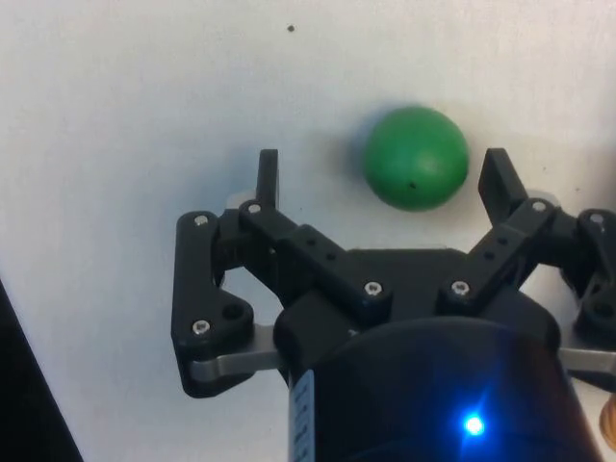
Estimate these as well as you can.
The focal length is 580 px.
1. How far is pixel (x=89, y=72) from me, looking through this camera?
around 25.9 centimeters
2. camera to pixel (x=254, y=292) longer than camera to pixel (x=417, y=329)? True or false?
true
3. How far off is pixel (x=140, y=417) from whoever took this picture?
around 40.2 centimeters
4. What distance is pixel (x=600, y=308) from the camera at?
around 14.1 centimeters
